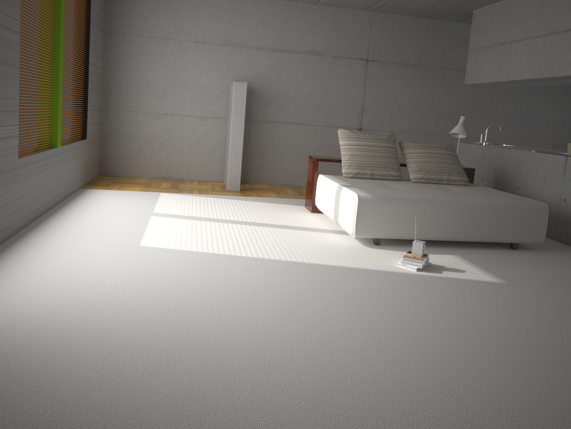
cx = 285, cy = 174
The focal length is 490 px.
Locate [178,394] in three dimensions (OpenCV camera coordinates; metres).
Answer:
(-0.46, 0.95, 2.13)

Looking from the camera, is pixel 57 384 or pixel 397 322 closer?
pixel 57 384

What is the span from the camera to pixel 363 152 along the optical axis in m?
6.19

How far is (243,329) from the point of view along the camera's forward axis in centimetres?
281

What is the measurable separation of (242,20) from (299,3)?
1.02 m

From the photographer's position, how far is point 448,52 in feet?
29.5

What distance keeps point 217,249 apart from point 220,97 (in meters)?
4.47

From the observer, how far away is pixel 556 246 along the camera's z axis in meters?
5.63

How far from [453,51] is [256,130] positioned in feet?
12.8

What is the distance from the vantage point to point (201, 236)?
478 centimetres

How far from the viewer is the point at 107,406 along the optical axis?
2.01 m

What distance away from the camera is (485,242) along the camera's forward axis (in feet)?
18.1

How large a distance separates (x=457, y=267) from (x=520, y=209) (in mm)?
1255

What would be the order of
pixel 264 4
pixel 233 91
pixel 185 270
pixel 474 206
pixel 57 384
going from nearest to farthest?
1. pixel 57 384
2. pixel 185 270
3. pixel 474 206
4. pixel 233 91
5. pixel 264 4

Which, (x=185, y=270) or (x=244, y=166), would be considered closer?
(x=185, y=270)

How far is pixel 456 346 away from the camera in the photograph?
9.27ft

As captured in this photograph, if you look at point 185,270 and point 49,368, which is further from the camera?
point 185,270

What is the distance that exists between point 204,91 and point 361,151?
131 inches

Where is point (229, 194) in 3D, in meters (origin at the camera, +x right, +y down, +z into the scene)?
(-0.83, 0.29, 7.31)

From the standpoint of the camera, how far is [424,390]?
2.32 meters

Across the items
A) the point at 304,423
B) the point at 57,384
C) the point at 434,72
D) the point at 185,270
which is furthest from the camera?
the point at 434,72

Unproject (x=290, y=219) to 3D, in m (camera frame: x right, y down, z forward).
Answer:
(0.06, 0.53, 5.92)

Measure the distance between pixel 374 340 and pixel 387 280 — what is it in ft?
3.72
